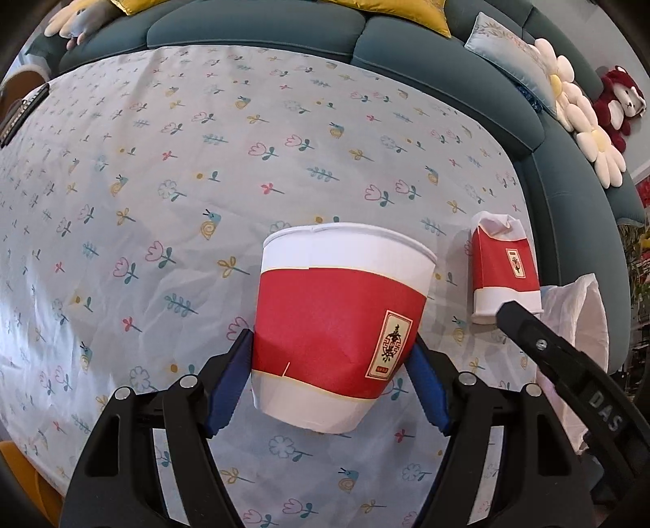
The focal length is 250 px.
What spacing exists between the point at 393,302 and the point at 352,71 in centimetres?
30.0

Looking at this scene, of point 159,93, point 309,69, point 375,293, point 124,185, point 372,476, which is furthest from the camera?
point 309,69

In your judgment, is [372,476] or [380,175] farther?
[380,175]

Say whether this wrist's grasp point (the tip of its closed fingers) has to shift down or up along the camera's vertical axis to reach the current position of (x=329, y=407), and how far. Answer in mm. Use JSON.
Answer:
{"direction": "down", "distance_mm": 21}

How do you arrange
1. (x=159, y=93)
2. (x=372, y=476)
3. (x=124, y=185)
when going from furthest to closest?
1. (x=159, y=93)
2. (x=124, y=185)
3. (x=372, y=476)

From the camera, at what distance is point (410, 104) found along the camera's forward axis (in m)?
0.245

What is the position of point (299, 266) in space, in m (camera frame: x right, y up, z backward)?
(-0.011, -0.001, -0.108)

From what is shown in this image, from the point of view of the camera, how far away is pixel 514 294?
0.464 ft

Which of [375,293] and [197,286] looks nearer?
[375,293]

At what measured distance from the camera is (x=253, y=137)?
183mm

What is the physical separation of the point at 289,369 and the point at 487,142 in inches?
14.12

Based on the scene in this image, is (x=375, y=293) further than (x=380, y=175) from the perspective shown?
No

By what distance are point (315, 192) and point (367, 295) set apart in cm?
10.7

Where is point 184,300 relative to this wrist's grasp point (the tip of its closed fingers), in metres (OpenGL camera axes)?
(-0.087, 0.012, -0.005)

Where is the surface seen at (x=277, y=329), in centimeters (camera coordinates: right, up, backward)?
(-2.0, -2.8, -10.1)

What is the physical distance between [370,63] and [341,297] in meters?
0.697

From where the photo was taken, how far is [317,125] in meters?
0.200

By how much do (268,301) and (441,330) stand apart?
12.5cm

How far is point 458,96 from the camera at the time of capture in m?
0.527

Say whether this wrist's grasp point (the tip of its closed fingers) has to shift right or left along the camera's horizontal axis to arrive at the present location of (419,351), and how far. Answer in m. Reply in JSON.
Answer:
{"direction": "right", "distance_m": 0.038}

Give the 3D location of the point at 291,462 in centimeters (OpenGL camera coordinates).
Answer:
(-2.1, -12.1, -11.6)

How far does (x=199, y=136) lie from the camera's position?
17.4cm

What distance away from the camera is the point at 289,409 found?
8.7cm

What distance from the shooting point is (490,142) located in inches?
10.42

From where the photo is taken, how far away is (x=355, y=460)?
123 millimetres

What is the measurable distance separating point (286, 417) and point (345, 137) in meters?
0.211

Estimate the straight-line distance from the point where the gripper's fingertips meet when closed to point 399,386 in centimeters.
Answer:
6.8
